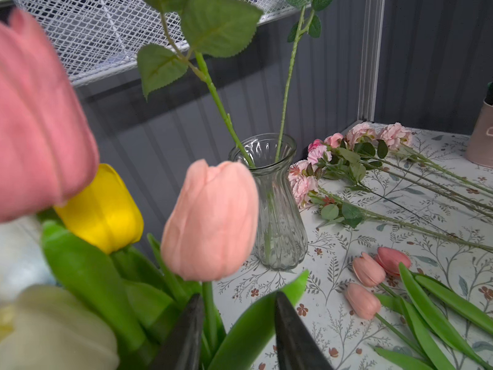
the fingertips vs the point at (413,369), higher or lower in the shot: Higher.
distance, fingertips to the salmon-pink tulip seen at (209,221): 4.8 cm.
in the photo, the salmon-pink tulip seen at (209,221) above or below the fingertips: Above.
